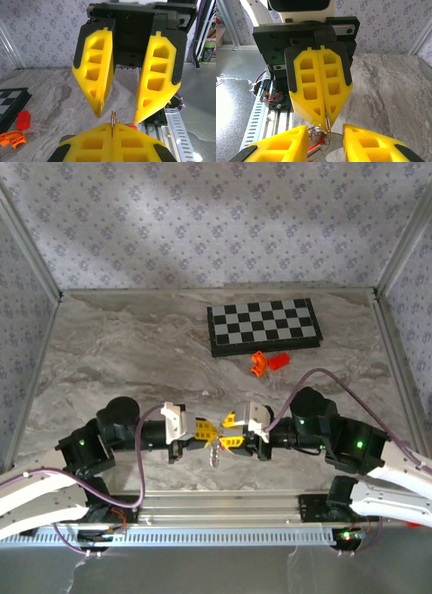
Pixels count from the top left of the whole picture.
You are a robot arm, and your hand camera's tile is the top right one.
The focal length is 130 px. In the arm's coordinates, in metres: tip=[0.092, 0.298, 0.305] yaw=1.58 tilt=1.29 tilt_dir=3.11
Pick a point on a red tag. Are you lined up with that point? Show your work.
Red tag: at (319, 142)
Going straight down, the gripper lands at: (325, 131)
Offset right in the picture ≈ -0.002 m
Offset up in the picture ≈ 0.003 m
Picture right, in the arm's axes = (cos(yaw), sin(yaw)) = (cos(1.58), sin(1.58)) = (-0.009, 1.000)
Picture up, in the arm's axes = (-sin(yaw), cos(yaw)) = (-1.000, -0.009)
Move = offset right × picture right + offset up × picture up = -0.002 × (-0.009, 1.000) + 0.003 × (-1.000, -0.009) = (-0.003, -0.002) m
New position = tip + move = (0.092, 0.298) + (-0.003, -0.002) = (0.089, 0.296) m
Distance to move = √((-0.003)² + (-0.002)²) = 0.004 m
Lined up (within 0.02 m)? 0.004 < 0.02, so yes
